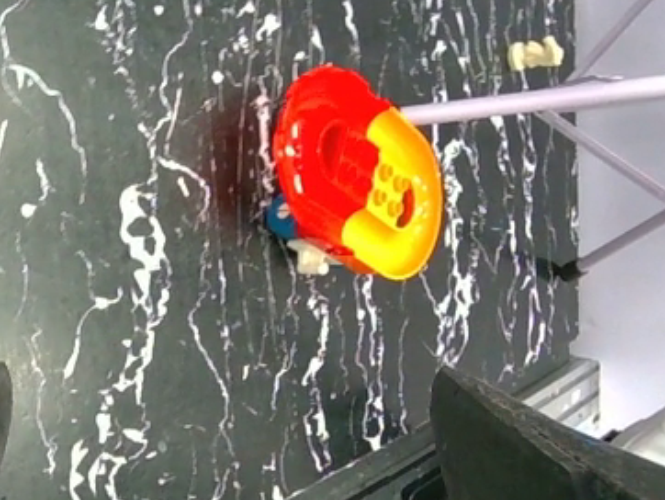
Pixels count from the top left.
* **the point at (x=348, y=260) distance from the point at (x=395, y=379) (cm):** 15
* **front-most of the point at (x=566, y=313), the point at (x=373, y=431):** point at (x=373, y=431)
* **the point at (x=98, y=326) → the point at (x=566, y=313) length (cm):** 58
